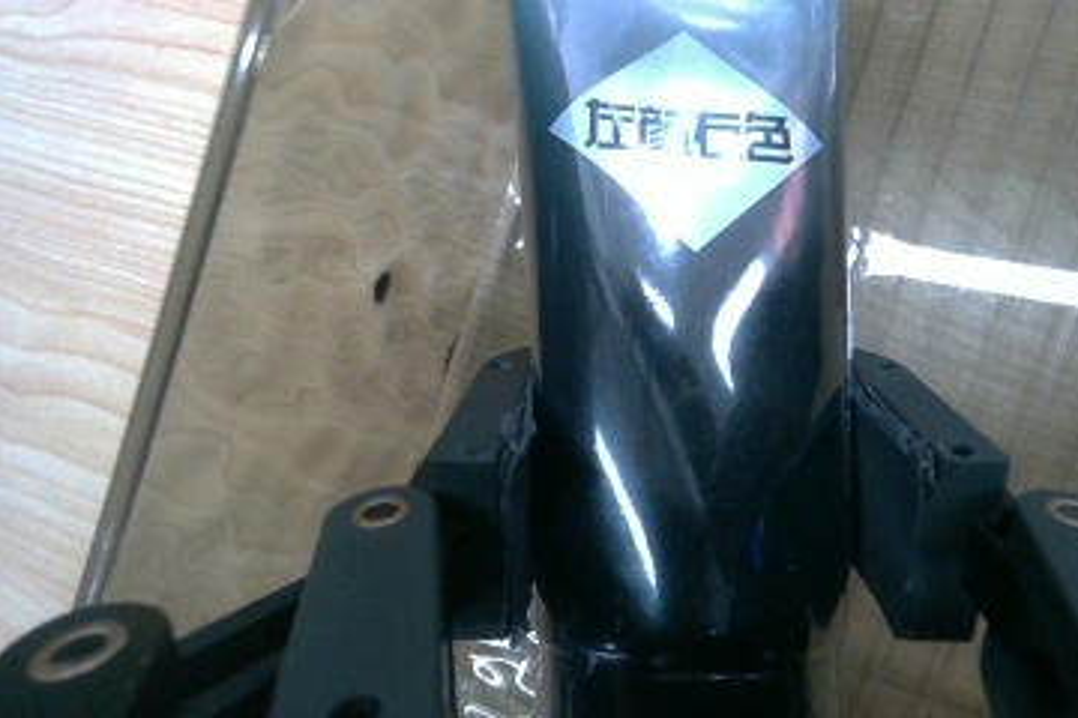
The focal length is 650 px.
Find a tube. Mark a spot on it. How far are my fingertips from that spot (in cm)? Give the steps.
Where the fingertips would meet: at (682, 396), depth ≈ 11.2 cm
Tube: at (681, 166), depth ≈ 7.4 cm
Forward = object depth − fingertip depth = 7.4 − 11.2 = -3.8 cm
Right of the fingertips ≈ -0.3 cm
Down from the fingertips ≈ -2.8 cm
Total distance = √(forward² + right² + down²) = √((-3.8)² + (-0.3)² + (-2.8)²) = 4.7 cm
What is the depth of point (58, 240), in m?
0.20
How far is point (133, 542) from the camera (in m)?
0.10
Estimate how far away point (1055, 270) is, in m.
0.12
